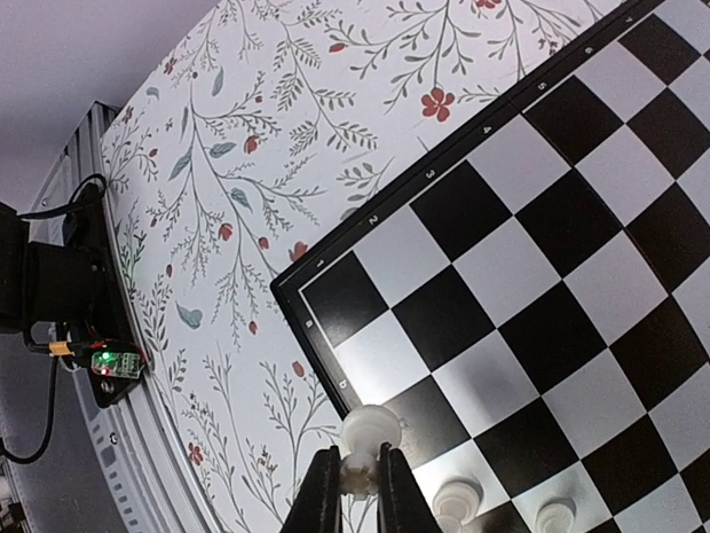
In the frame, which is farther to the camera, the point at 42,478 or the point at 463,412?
the point at 42,478

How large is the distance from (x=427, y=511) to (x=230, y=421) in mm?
177

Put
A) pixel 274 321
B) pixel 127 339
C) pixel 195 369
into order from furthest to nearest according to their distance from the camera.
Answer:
pixel 127 339 → pixel 195 369 → pixel 274 321

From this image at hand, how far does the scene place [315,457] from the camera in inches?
3.31

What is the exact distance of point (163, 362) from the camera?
240 mm

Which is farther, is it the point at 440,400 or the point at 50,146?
the point at 50,146

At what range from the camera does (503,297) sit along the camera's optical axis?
0.142 metres

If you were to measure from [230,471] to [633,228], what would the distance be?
243 mm

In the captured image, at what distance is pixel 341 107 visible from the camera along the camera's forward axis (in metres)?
0.204

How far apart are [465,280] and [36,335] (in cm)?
46.5

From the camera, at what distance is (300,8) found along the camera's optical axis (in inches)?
9.11

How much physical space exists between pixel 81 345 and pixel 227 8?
0.285 meters

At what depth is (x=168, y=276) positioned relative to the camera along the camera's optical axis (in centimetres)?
24.6

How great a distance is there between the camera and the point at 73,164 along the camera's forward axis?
1.145 feet

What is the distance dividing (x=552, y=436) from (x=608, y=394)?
26 millimetres

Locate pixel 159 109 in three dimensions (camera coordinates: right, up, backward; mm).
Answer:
(-164, 131, -282)

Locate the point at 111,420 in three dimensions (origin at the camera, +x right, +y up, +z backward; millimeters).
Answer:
(-200, -126, -261)

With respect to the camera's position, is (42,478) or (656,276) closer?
(656,276)

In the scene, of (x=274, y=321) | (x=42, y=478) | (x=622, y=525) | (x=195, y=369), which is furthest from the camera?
(x=42, y=478)

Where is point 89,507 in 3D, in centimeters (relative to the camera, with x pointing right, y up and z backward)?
(-26.4, -24.0, -27.5)

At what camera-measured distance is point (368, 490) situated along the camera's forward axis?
7.5 centimetres

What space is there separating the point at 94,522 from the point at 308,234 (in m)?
0.366

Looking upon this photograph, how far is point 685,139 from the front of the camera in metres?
0.115
